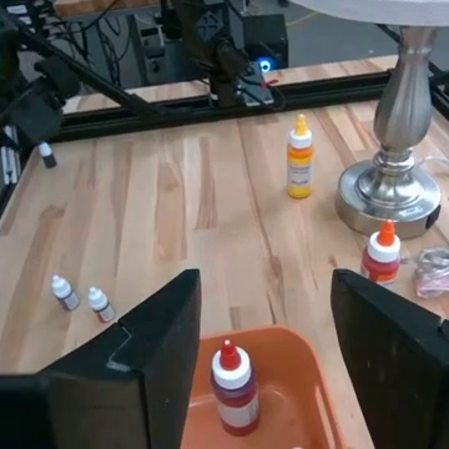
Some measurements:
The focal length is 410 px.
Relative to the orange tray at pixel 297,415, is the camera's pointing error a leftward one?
Yes
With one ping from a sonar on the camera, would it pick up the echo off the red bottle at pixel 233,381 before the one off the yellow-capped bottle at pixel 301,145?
Yes
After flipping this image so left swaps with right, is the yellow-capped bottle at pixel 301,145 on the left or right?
Left
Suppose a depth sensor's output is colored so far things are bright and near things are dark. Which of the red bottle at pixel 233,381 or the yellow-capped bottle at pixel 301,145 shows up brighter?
The yellow-capped bottle
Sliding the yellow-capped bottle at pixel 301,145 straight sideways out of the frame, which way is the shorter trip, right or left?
Right
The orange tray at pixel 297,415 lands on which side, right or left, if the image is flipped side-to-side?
Left
